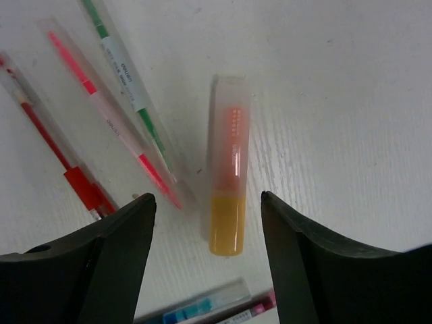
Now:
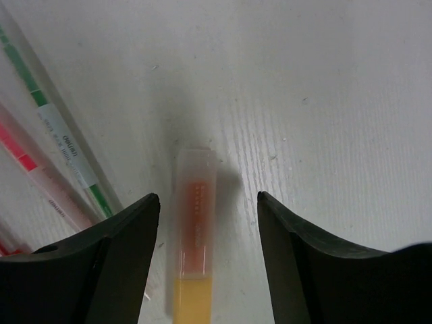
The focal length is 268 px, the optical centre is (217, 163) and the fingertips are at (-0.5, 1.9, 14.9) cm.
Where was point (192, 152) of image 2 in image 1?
[229, 82]
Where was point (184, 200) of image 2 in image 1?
[222, 123]
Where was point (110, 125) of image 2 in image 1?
[159, 58]
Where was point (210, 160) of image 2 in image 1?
[245, 89]
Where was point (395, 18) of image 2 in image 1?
out of view
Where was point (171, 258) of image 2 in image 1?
[208, 182]
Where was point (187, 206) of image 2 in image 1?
[224, 128]
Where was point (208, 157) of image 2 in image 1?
[244, 86]
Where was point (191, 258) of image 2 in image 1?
[227, 179]
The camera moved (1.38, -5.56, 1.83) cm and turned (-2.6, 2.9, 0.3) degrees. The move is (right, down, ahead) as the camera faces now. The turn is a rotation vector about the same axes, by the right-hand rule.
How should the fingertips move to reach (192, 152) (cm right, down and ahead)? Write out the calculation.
Match in image 1: (229, 82)
Lens distortion: small
Without the rotation = (229, 82) rotated by (2.6, -2.9, -0.3) degrees = (215, 69)
Parallax in y = 69 − 152 = -83 px
Pixels from centre = 69 − 163 = -94 px
Depth = (focal length × move down − pixels from centre × move ahead) / parallax = (268 × (-5.56) − (-94) × 1.83) / (-83) = (-1490.08 − (-172.02)) / (-83) = -1318.06 / (-83) = 15.9 cm
Right of the camera = (x − centre x) × depth / focal length = (192 − 217) × 15.9 / 268 = -1.5 cm
Down from the camera = (y − centre y) × depth / focal length = (152 − 163) × 15.9 / 268 = -0.7 cm
From the fingertips = (right, down, depth) − fingertips = (-1.5, -0.7, 15.9) − (-0.5, 1.9, 14.9) = (-1.0, -2.6, 1.0) cm
If I closed now, would that point be between the fingertips? no
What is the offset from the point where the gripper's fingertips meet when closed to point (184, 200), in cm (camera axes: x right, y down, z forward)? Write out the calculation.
Match in image 1: (222, 123)
Lens distortion: small
Without the rotation = (222, 123) rotated by (2.6, -2.9, -0.3) degrees = (208, 110)
Parallax in y = 110 − 200 = -90 px
Pixels from centre = 110 − 163 = -53 px
Depth = (focal length × move down − pixels from centre × move ahead) / parallax = (268 × (-5.56) − (-53) × 1.83) / (-90) = (-1490.08 − (-96.99)) / (-90) = -1393.09 / (-90) = 15.5 cm
Right of the camera = (x − centre x) × depth / focal length = (184 − 217) × 15.5 / 268 = -1.9 cm
Down from the camera = (y − centre y) × depth / focal length = (200 − 163) × 15.5 / 268 = 2.1 cm
From the fingertips = (right, down, depth) − fingertips = (-1.9, 2.1, 15.5) − (-0.5, 1.9, 14.9) = (-1.4, 0.2, 0.6) cm
If I closed now, would that point be between the fingertips? yes
